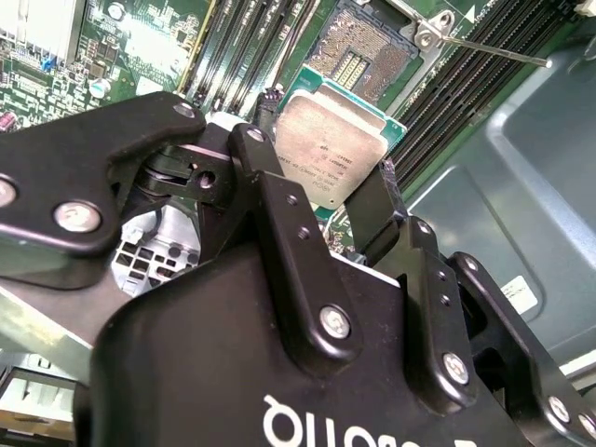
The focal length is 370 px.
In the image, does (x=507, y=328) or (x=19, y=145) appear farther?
(x=507, y=328)

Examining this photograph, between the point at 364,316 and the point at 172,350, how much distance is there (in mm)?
44

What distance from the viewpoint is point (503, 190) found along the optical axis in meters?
0.199

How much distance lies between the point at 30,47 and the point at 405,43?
20.3 cm

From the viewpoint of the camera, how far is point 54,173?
0.065 m

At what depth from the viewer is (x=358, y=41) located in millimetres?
195

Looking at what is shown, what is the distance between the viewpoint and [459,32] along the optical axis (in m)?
0.195

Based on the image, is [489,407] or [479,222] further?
[479,222]

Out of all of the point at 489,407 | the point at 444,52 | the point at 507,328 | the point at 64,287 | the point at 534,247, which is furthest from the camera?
the point at 444,52

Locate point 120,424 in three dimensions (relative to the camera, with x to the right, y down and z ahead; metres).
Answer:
(-0.023, 0.027, 0.048)

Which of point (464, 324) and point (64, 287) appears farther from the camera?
point (464, 324)

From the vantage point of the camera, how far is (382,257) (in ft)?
0.424

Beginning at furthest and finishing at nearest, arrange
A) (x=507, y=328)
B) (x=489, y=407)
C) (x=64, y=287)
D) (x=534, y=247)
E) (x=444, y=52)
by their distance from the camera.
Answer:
(x=444, y=52) > (x=534, y=247) > (x=507, y=328) > (x=489, y=407) > (x=64, y=287)

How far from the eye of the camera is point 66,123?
77 millimetres

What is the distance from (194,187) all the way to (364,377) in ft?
0.230

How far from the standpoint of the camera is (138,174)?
0.332 feet

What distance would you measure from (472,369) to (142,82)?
216 millimetres

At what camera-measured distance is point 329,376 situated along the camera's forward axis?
6.6 centimetres

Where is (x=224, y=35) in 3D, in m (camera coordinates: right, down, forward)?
(-0.037, -0.098, 0.193)

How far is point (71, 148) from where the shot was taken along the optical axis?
72mm

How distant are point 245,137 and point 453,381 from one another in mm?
83

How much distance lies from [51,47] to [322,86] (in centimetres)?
15.8

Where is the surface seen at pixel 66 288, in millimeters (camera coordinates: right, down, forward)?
(-39, 11, 63)
